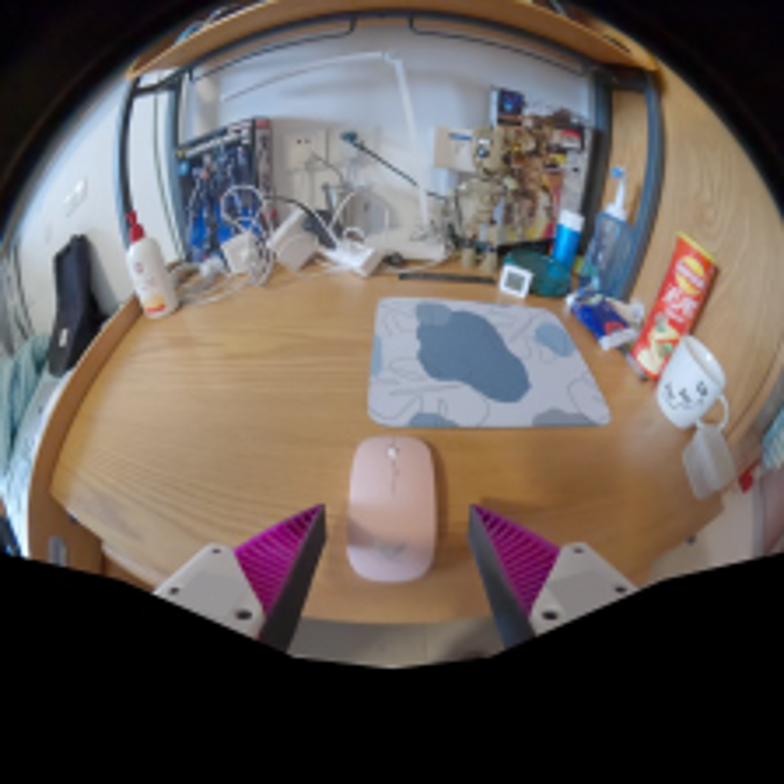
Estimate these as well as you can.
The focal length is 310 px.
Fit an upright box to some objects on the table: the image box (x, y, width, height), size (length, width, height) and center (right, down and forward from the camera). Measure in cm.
pink computer mouse: [346, 438, 92, 143], [10.6, 5.9, 2.3], [0.0, 8.3, 20.7] cm

